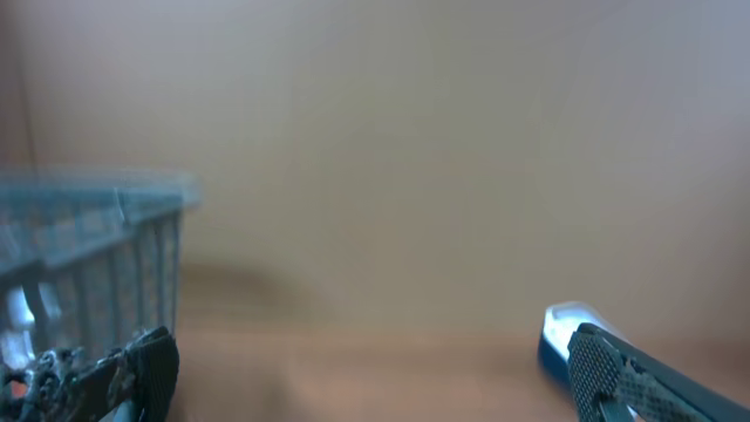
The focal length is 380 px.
Measured at the fingertips, my distance to the teal basket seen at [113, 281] is 11 inches.
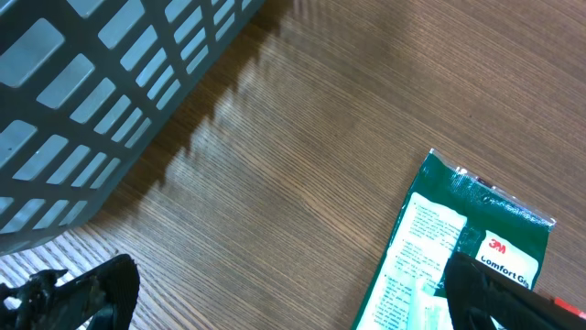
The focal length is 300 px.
Measured at the fingertips, my distance to the green package is 9 inches.
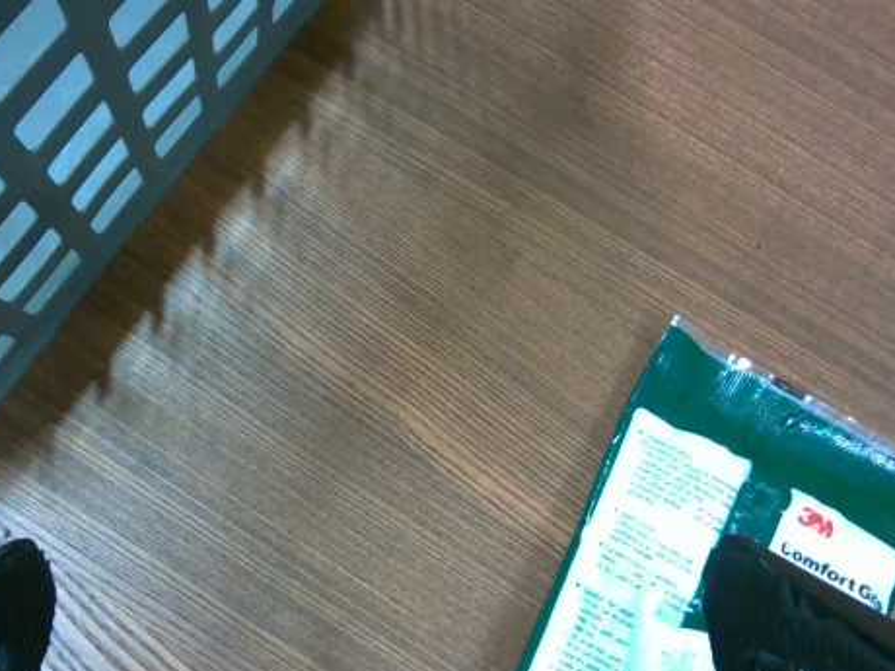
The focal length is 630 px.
Measured at the fingertips, my distance to the green package is 9 inches.
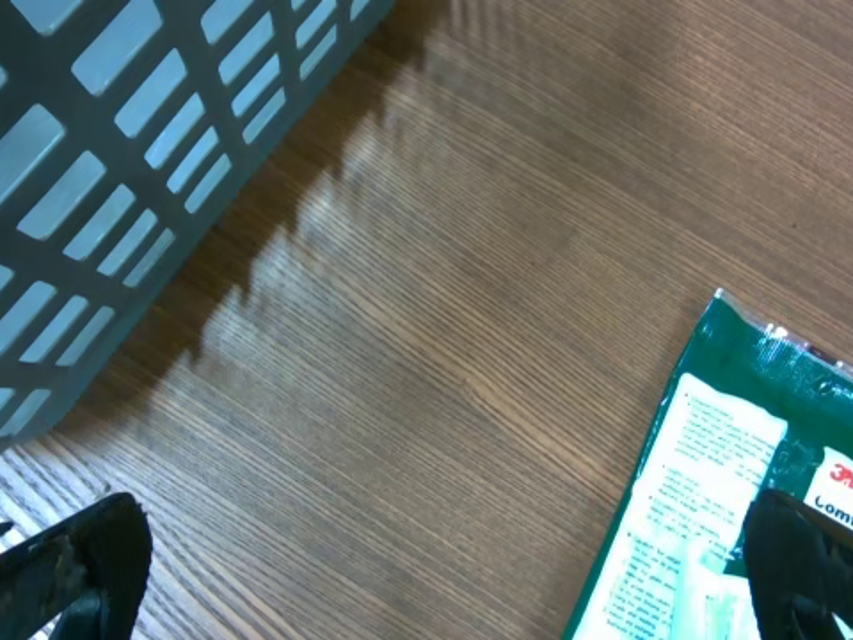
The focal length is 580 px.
Measured at the fingertips, my distance to the green package is 9 inches.
